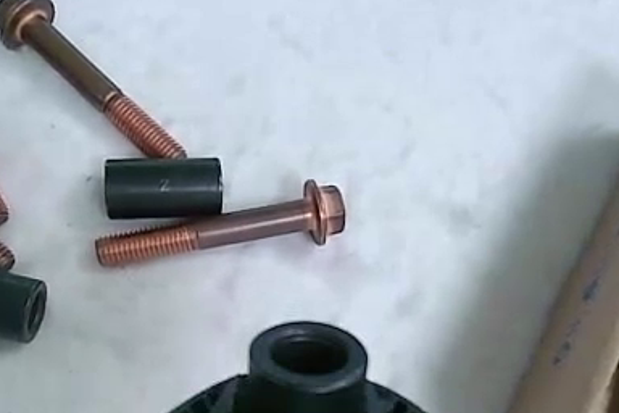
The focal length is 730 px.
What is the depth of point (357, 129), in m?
0.24
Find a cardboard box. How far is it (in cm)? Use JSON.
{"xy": [594, 346], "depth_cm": 18.5}
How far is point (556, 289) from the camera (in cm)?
23.4
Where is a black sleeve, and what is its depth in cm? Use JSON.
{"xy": [160, 187], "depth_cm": 20.4}
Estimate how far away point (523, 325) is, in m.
0.23
